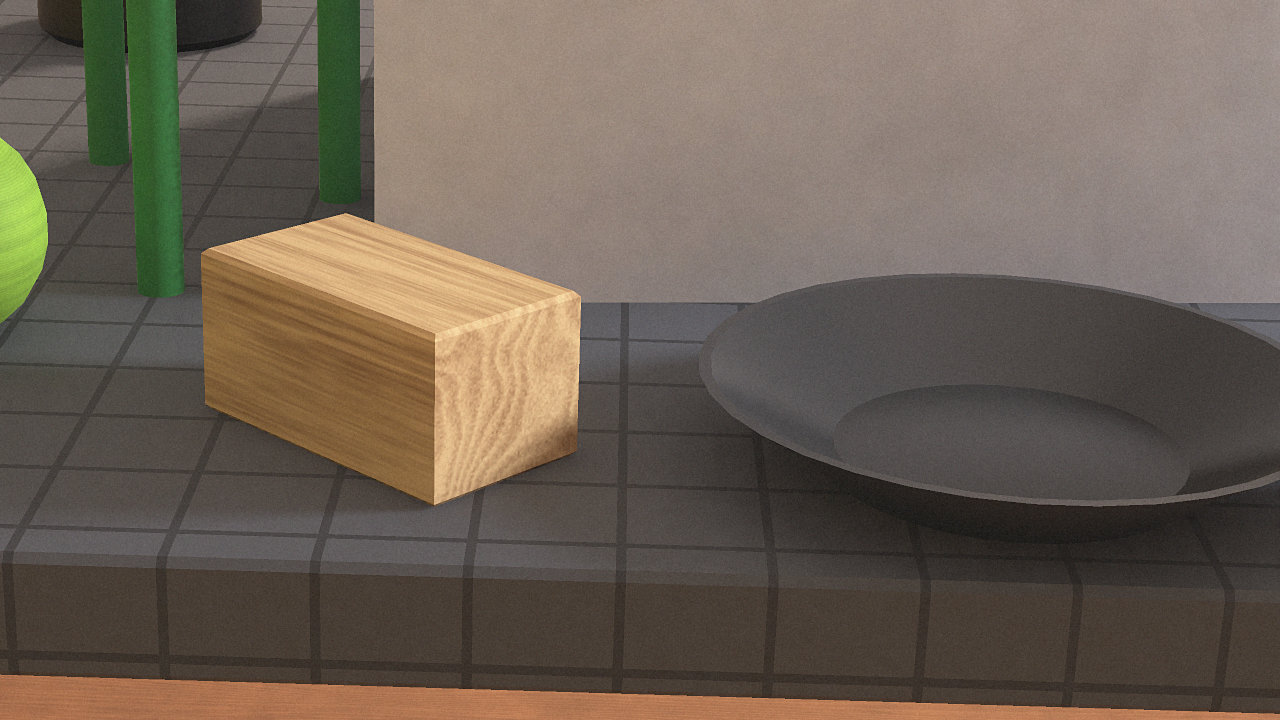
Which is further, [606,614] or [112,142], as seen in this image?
[112,142]

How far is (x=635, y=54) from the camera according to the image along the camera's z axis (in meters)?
0.663

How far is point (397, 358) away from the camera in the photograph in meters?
0.546

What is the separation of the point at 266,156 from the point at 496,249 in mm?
164

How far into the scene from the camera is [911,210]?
68.6 centimetres

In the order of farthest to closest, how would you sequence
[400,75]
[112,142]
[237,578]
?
[112,142]
[400,75]
[237,578]

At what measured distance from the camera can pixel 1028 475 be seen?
57.0cm

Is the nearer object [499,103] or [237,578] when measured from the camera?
[237,578]

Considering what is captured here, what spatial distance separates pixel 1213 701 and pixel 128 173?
1.352ft

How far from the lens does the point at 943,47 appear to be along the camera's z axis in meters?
0.670

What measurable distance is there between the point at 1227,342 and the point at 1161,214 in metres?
0.088

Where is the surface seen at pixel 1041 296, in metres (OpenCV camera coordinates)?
(0.106, -0.017, 0.643)

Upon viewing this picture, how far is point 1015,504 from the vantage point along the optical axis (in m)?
0.511

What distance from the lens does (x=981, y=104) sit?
67.7cm

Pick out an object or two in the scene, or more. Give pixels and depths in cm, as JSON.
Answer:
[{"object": "block", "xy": [392, 355], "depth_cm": 54.7}]

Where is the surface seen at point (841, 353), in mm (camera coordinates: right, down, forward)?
(52, -2, 621)

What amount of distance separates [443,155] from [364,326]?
0.127m

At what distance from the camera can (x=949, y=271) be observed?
2.277ft
